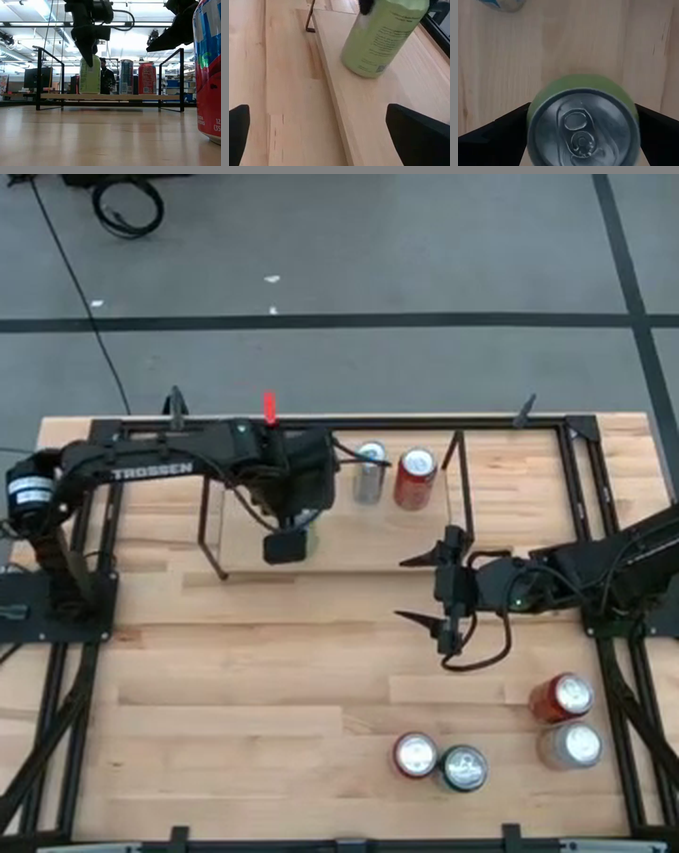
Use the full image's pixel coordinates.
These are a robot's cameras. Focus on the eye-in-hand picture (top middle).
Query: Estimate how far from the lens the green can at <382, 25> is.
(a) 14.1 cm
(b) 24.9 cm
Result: b
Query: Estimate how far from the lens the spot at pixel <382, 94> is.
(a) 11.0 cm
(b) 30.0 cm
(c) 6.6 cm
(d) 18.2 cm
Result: b
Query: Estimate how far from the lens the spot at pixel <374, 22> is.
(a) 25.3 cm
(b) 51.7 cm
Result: a
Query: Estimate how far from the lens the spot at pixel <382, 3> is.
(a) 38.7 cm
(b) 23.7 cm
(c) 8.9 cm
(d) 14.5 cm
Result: b
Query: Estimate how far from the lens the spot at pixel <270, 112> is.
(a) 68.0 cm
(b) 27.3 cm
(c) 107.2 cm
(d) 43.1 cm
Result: b
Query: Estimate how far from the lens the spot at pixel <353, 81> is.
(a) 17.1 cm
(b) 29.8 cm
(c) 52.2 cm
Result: b
